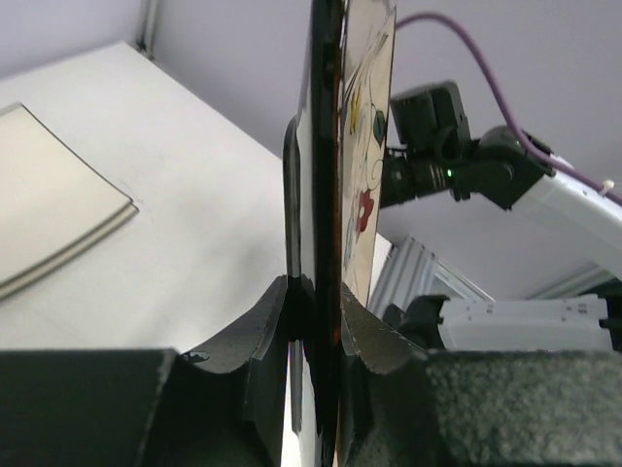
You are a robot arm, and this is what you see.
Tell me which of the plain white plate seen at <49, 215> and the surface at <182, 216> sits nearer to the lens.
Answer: The plain white plate seen at <49, 215>, by the look of it.
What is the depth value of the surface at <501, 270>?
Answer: Approximately 823 millimetres.
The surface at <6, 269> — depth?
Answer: Depth: 433 millimetres.
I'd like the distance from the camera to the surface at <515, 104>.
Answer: That's 615 millimetres.
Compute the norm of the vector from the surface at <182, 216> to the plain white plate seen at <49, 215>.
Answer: I get 183 millimetres.
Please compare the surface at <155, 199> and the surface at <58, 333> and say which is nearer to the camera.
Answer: That would be the surface at <58, 333>.
